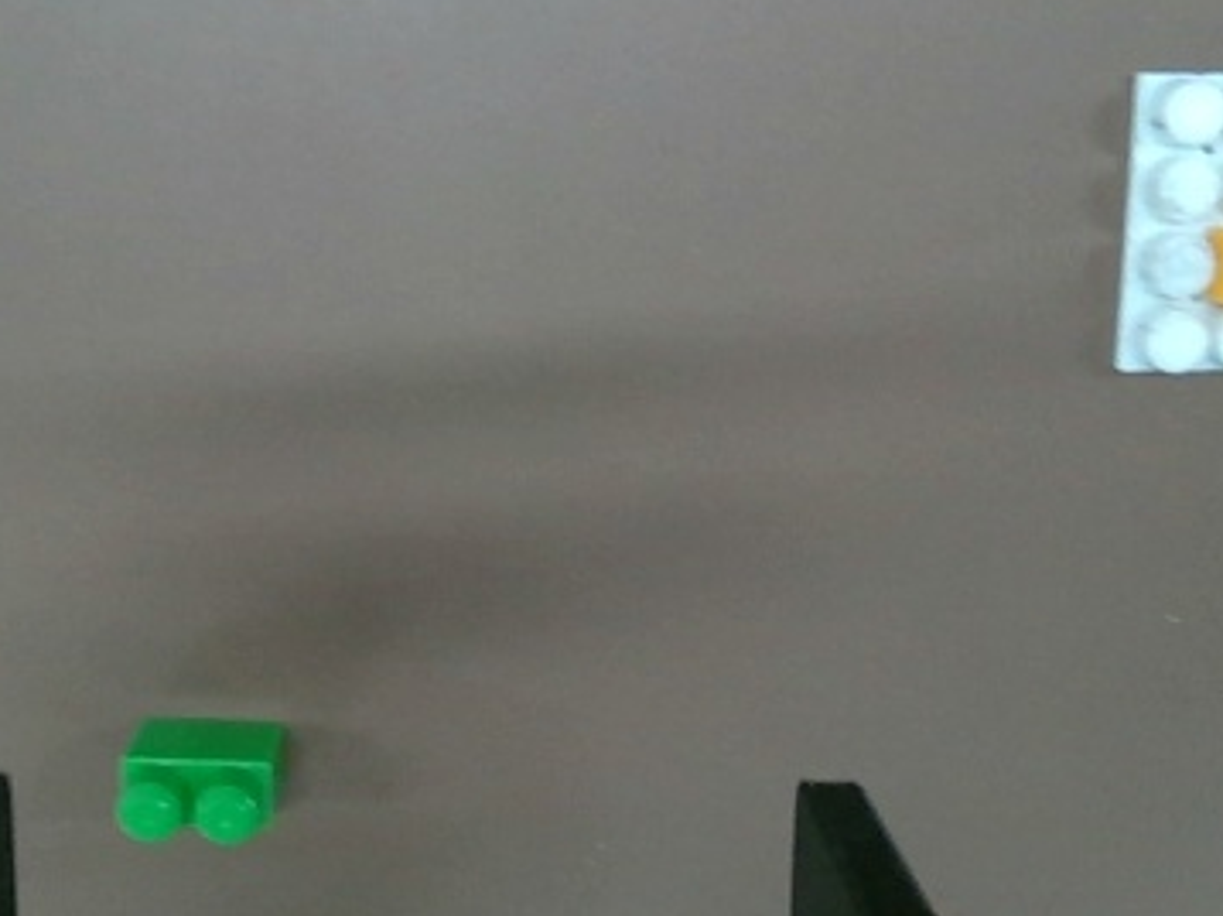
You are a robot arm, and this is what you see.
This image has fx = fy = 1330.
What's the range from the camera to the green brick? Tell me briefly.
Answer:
The green brick is at a depth of 54.9 cm.
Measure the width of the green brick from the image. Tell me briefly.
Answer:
The width across the green brick works out to 6.5 cm.
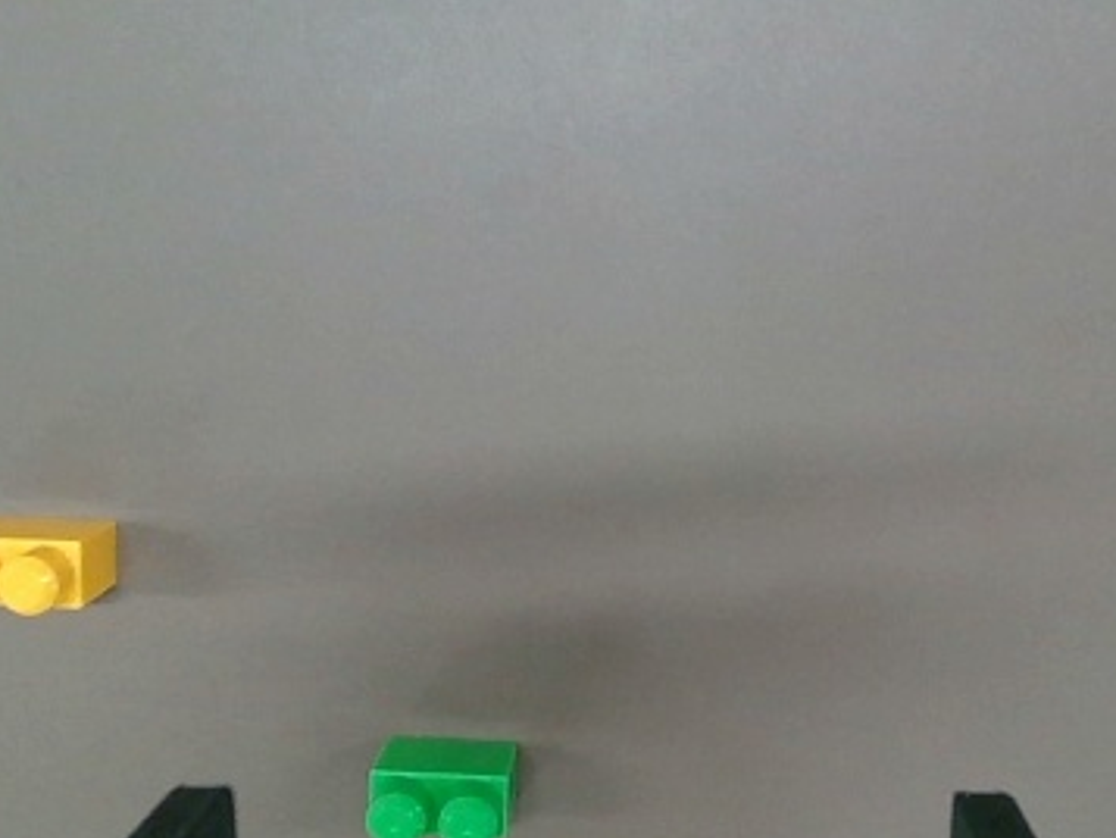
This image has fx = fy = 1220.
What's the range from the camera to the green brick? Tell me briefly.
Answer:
The green brick is at a depth of 54.2 cm.
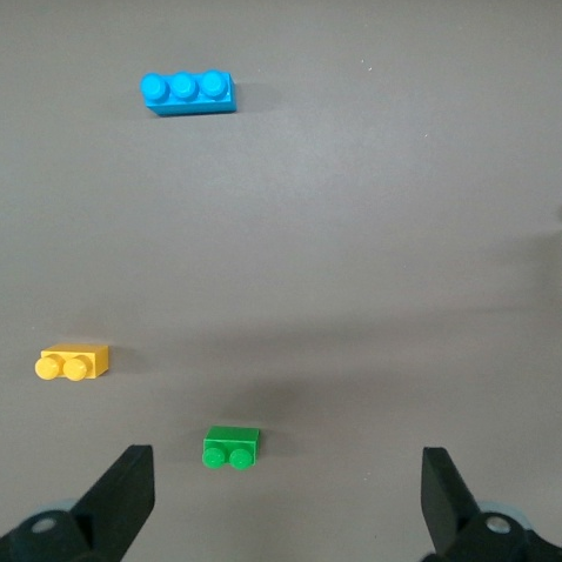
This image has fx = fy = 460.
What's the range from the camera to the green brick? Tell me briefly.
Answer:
The green brick is at a depth of 54.4 cm.
